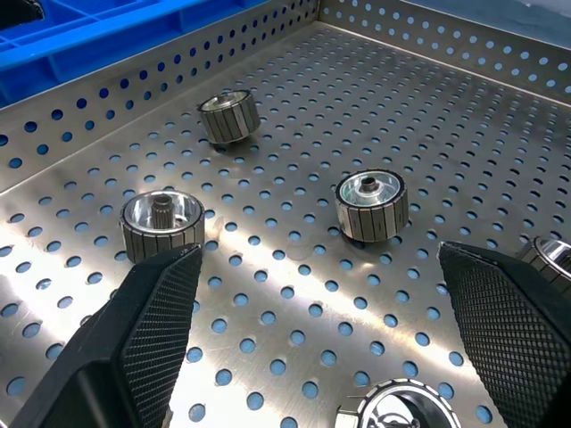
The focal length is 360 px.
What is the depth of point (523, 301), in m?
0.068
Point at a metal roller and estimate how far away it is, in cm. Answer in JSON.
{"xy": [161, 220], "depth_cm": 17.0}
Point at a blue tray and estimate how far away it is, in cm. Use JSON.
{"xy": [82, 36], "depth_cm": 20.2}
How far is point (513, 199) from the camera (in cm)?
23.6
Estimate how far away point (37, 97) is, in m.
0.193
